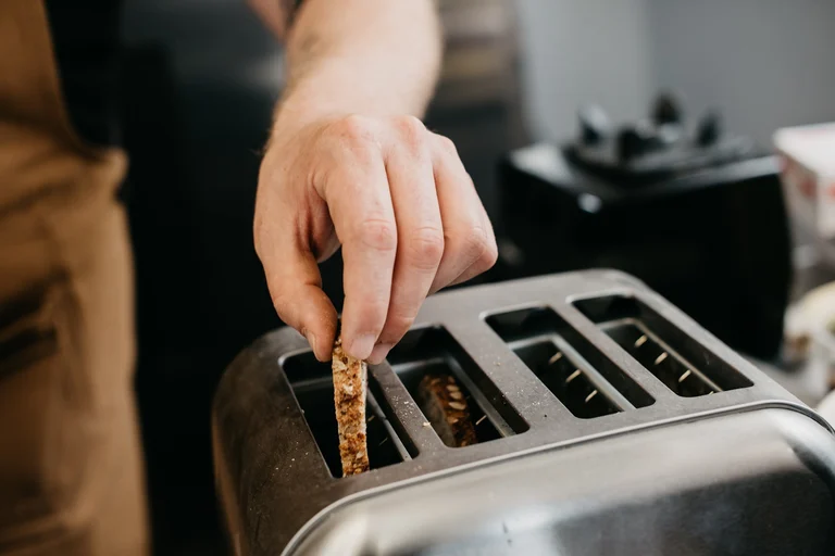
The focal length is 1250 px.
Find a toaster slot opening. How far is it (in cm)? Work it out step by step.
Position in the image: (661, 345)
Edges: (581, 300), (746, 387)
Span in the image = √((746 - 581)² + (387 - 300)²) = 187 px
Actual span ≈ 8.8 cm
Depth = focal length · actual span / span in the image = 1250 · 8.8 / 187 = 58.8 cm
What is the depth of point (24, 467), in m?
0.837
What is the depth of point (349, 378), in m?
0.508
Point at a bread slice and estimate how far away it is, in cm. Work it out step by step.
Position in the image: (350, 409)
Edges: (340, 337), (356, 474)
Span in the image = √((356 - 340)² + (474 - 337)²) = 138 px
Actual span ≈ 5.6 cm
Depth = focal length · actual span / span in the image = 1250 · 5.6 / 138 = 50.7 cm
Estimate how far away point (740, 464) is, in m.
0.499
